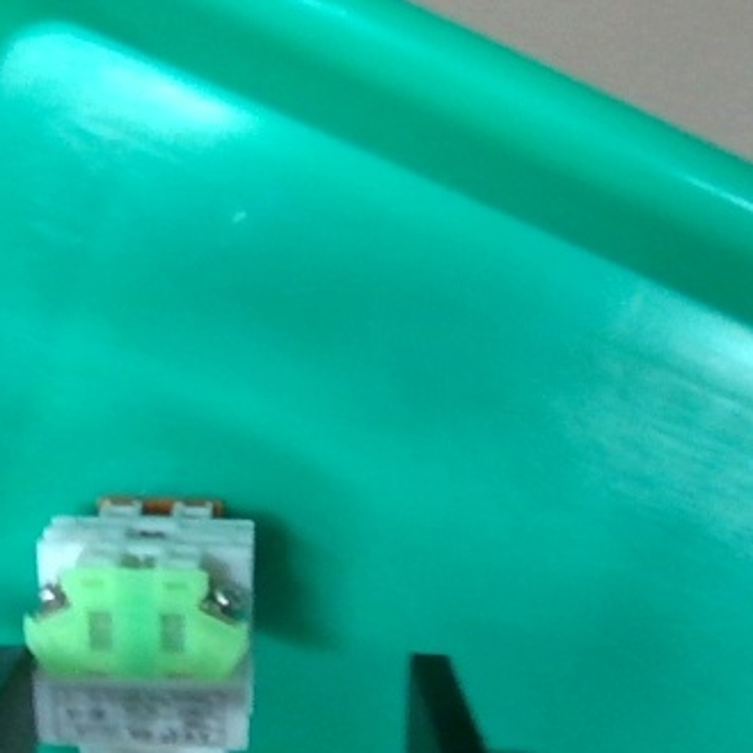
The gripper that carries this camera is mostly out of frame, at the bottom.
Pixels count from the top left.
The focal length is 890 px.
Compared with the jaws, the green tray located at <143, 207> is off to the left.
